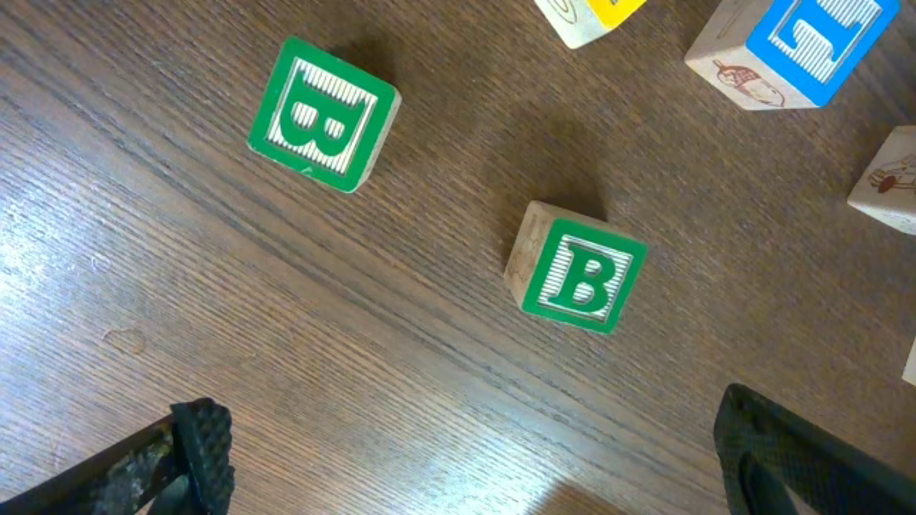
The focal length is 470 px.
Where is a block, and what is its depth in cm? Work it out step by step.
Pixel: (329, 106)
Opposite edges: (267, 91), (381, 144)
Span in pixels = √((381 - 267)² + (144 - 91)²) = 126 px
Physical span ≈ 3.1 cm
Distance = focal length · physical span / span in pixels = 470 · 3.1 / 126 = 11.6 cm
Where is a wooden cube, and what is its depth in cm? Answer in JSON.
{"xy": [583, 20], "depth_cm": 12.6}
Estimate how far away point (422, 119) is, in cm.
14.9
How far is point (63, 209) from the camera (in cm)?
14.9
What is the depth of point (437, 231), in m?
0.159
